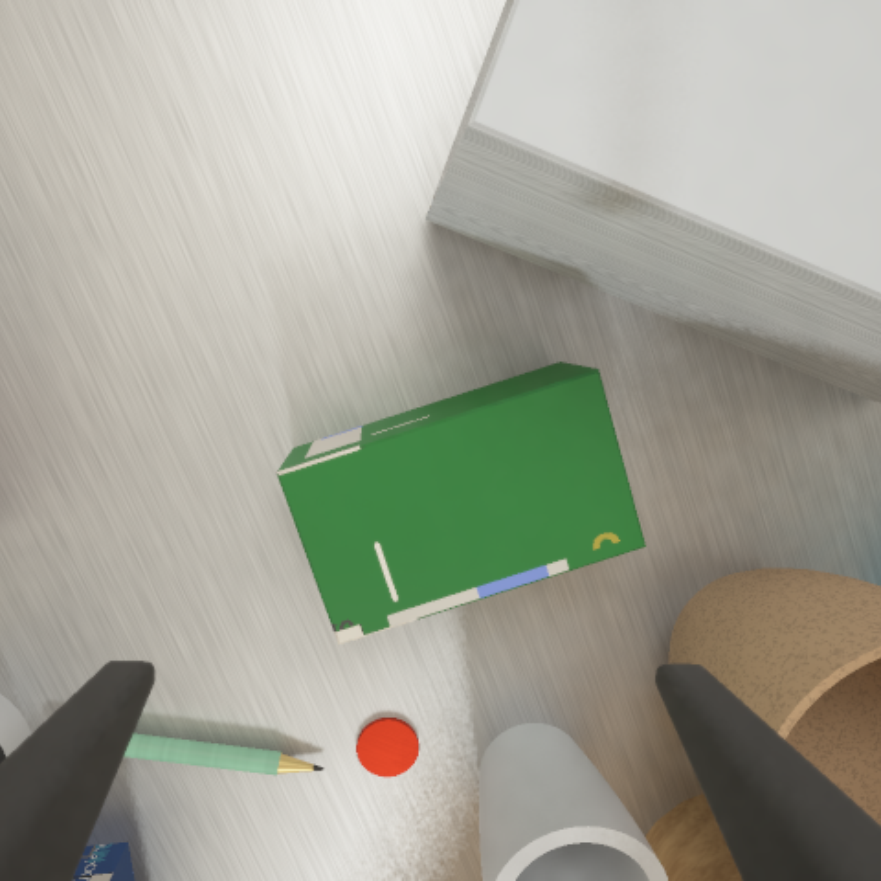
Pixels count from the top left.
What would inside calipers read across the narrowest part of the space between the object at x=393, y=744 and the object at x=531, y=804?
2 cm.
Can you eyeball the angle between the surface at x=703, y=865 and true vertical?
0 deg.
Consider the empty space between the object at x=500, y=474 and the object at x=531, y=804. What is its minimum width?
6 cm.
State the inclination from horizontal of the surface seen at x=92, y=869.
90 deg.
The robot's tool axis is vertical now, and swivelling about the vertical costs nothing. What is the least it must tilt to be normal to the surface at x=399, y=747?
0 deg.
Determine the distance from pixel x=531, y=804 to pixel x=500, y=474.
10 cm.
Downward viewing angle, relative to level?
79 deg.
